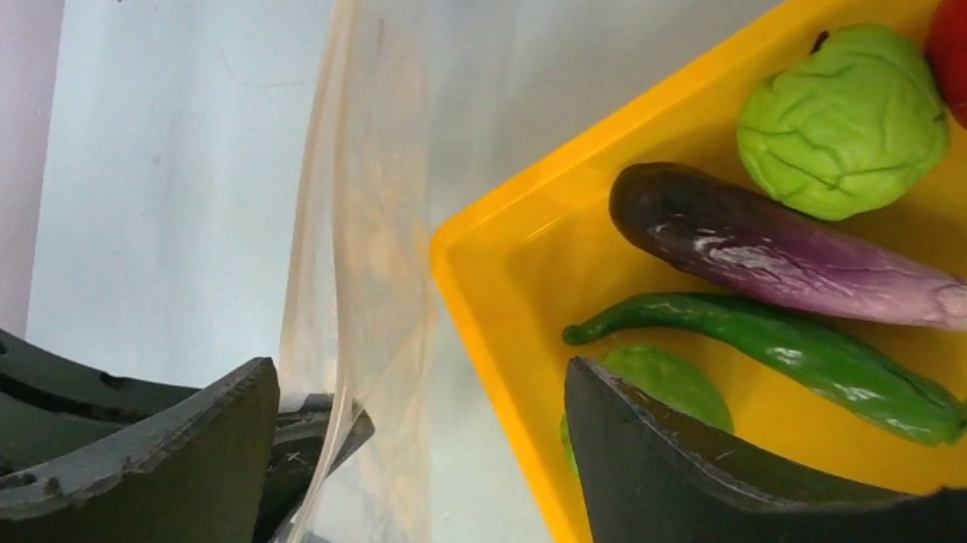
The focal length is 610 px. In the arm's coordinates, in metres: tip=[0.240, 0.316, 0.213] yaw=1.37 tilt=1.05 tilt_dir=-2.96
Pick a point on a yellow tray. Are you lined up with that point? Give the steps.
Yellow tray: at (498, 286)
Going straight down, the gripper lands at: (623, 350)
Error right in the picture ~ -0.060 m
Error up in the picture ~ 0.034 m
Picture right, in the arm's axes = (cos(yaw), sin(yaw)) = (cos(1.37), sin(1.37)) = (0.199, 0.980)
Picture up, in the arm's axes = (-sin(yaw), cos(yaw)) = (-0.980, 0.199)
Move = error right * picture right + error up * picture up = -0.060 * (0.199, 0.980) + 0.034 * (-0.980, 0.199) = (-0.045, -0.052) m
Goal = tip + move = (0.240, 0.316) + (-0.045, -0.052) = (0.195, 0.264) m
Length of the move = sqrt((-0.045)**2 + (-0.052)**2) = 0.069 m
Lined up (within 0.02 m)? 0.069 >= 0.02, so no
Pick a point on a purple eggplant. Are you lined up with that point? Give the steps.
Purple eggplant: at (794, 258)
Going straight down, the gripper lands at: (623, 350)
Error right in the picture ~ 0.077 m
Error up in the picture ~ 0.039 m
Picture right, in the arm's axes = (cos(yaw), sin(yaw)) = (cos(1.37), sin(1.37)) = (0.199, 0.980)
Picture up, in the arm's axes = (-sin(yaw), cos(yaw)) = (-0.980, 0.199)
Move = error right * picture right + error up * picture up = 0.077 * (0.199, 0.980) + 0.039 * (-0.980, 0.199) = (-0.023, 0.083) m
Goal = tip + move = (0.240, 0.316) + (-0.023, 0.083) = (0.217, 0.399) m
Length of the move = sqrt((-0.023)**2 + 0.083**2) = 0.086 m
Lined up (within 0.02 m)? 0.086 >= 0.02, so no
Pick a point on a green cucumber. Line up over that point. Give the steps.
Green cucumber: at (807, 349)
Going straight down, the gripper lands at: (623, 350)
Error right in the picture ~ 0.080 m
Error up in the picture ~ 0.002 m
Picture right, in the arm's axes = (cos(yaw), sin(yaw)) = (cos(1.37), sin(1.37)) = (0.199, 0.980)
Picture up, in the arm's axes = (-sin(yaw), cos(yaw)) = (-0.980, 0.199)
Move = error right * picture right + error up * picture up = 0.080 * (0.199, 0.980) + 0.002 * (-0.980, 0.199) = (0.014, 0.079) m
Goal = tip + move = (0.240, 0.316) + (0.014, 0.079) = (0.254, 0.395) m
Length of the move = sqrt(0.014**2 + 0.079**2) = 0.080 m
Already lined up (within 0.02 m)? 0.080 >= 0.02, so no
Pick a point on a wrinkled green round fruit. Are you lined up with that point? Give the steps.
Wrinkled green round fruit: at (841, 118)
Going straight down, the gripper lands at: (623, 350)
Error right in the picture ~ 0.093 m
Error up in the picture ~ 0.084 m
Picture right, in the arm's axes = (cos(yaw), sin(yaw)) = (cos(1.37), sin(1.37)) = (0.199, 0.980)
Picture up, in the arm's axes = (-sin(yaw), cos(yaw)) = (-0.980, 0.199)
Move = error right * picture right + error up * picture up = 0.093 * (0.199, 0.980) + 0.084 * (-0.980, 0.199) = (-0.064, 0.108) m
Goal = tip + move = (0.240, 0.316) + (-0.064, 0.108) = (0.176, 0.424) m
Length of the move = sqrt((-0.064)**2 + 0.108**2) = 0.126 m
Lined up (within 0.02 m)? 0.126 >= 0.02, so no
